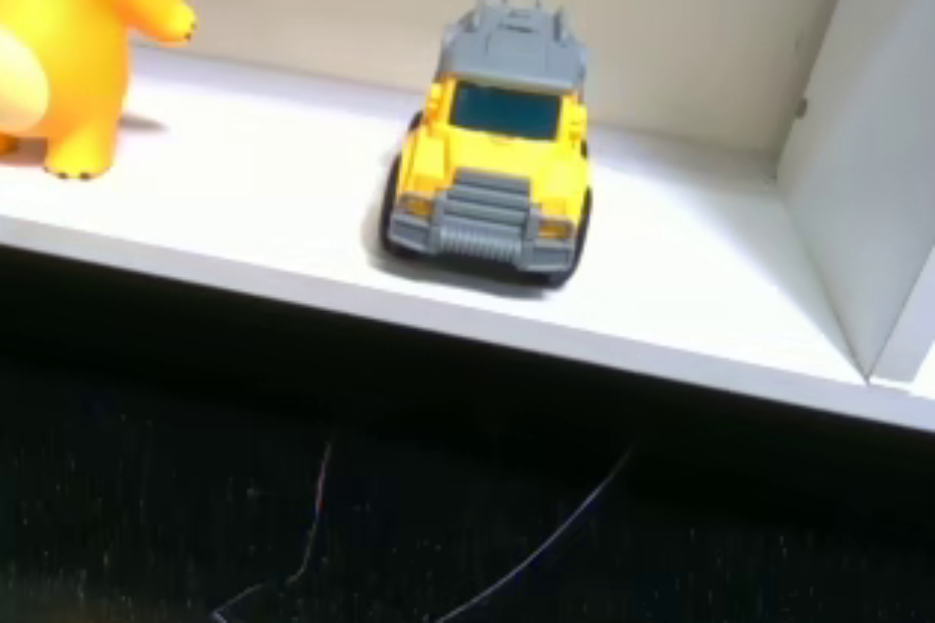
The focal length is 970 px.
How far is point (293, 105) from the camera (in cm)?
42.2
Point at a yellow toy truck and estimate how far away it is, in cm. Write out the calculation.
Location: (489, 180)
Endpoints: (416, 121), (583, 151)
Size in the image = sqrt((583 - 416)^2 + (151 - 121)^2) = 170 px
True size ≈ 5.1 cm
Distance from the camera = focal length * true size / size in the image = 970 * 5.1 / 170 = 29.1 cm
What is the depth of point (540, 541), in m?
0.35
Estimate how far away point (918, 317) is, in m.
0.28
